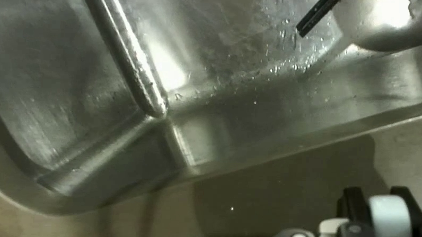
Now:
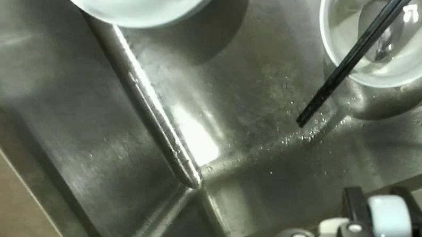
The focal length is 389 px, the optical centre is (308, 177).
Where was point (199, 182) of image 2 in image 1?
[163, 111]
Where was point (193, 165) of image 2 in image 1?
[159, 89]
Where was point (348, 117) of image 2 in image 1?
[354, 46]
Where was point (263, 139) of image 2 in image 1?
[248, 65]
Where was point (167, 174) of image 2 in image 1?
[124, 97]
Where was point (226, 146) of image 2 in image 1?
[200, 69]
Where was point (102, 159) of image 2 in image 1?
[31, 50]
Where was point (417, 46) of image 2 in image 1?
out of view
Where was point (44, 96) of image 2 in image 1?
out of view
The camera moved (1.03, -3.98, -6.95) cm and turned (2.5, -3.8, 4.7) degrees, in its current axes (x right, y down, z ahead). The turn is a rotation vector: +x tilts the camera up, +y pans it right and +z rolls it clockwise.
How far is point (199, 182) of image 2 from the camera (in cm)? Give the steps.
Same point in image 1: (163, 111)
Lens distortion: small
Without the rotation = (163, 111) rotated by (-2.5, 3.8, -4.7) degrees = (188, 140)
Parallax in y = 140 - 182 = -42 px
Pixels from centre = 140 - 177 = -37 px
Depth = (focal length · move down - pixels from centre · move ahead) / parallax = (389 · (-3.98) - (-37) · (-6.95)) / (-42) = (-1548.22 - 257.15) / (-42) = -1805.37 / (-42) = 43.0 cm
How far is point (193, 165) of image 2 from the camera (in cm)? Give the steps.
Same point in image 1: (159, 89)
Lens distortion: small
Without the rotation = (159, 89) rotated by (-2.5, 3.8, -4.7) degrees = (183, 120)
Parallax in y = 120 - 165 = -45 px
Pixels from centre = 120 - 177 = -57 px
Depth = (focal length · move down - pixels from centre · move ahead) / parallax = (389 · (-3.98) - (-57) · (-6.95)) / (-45) = (-1548.22 - 396.15) / (-45) = -1944.37 / (-45) = 43.2 cm
